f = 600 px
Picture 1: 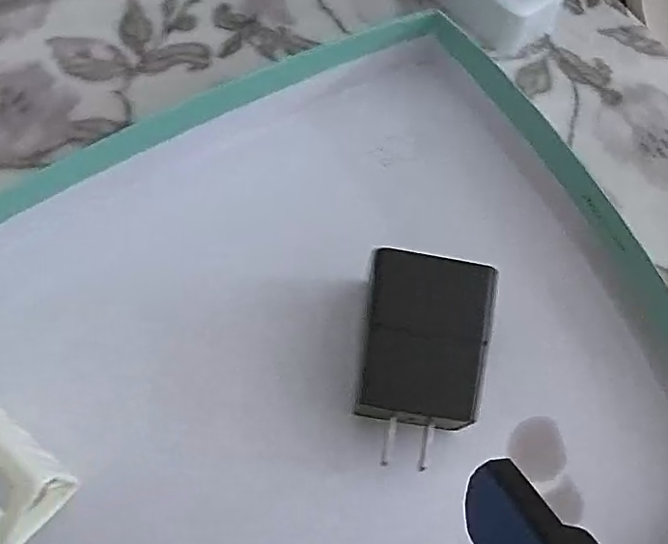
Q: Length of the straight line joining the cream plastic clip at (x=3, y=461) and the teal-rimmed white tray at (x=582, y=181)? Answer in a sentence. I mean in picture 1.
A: A straight line from the cream plastic clip at (x=3, y=461) to the teal-rimmed white tray at (x=582, y=181) would be 226 millimetres long.
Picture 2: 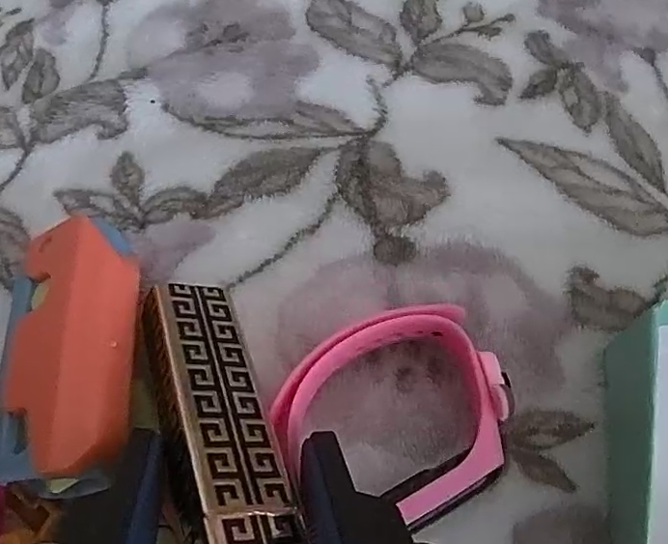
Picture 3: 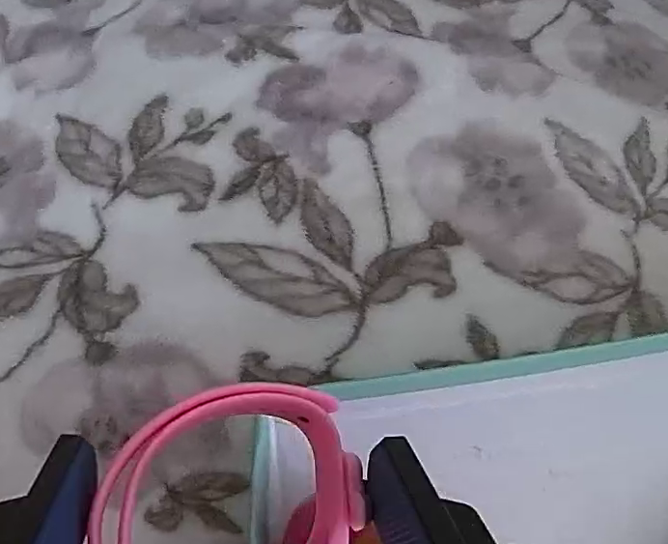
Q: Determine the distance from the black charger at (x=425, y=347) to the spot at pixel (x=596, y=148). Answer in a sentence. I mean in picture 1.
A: Between the black charger at (x=425, y=347) and the spot at pixel (x=596, y=148), the distance is 147 millimetres.
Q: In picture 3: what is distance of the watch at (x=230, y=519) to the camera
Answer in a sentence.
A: The watch at (x=230, y=519) lies at roughly 177 millimetres from the camera.
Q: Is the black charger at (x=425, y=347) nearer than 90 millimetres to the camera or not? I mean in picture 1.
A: no
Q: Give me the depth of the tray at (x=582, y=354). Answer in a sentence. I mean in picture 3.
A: The estimated depth of the tray at (x=582, y=354) from the camera is 179 millimetres.
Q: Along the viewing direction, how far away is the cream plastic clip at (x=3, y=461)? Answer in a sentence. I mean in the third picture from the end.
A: The depth of the cream plastic clip at (x=3, y=461) is 154 millimetres.
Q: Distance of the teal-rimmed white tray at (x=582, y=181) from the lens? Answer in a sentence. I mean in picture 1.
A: The teal-rimmed white tray at (x=582, y=181) appears at a camera distance of 215 millimetres.
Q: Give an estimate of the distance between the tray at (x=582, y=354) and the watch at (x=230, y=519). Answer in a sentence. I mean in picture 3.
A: A straight line from the tray at (x=582, y=354) to the watch at (x=230, y=519) would be 125 millimetres long.
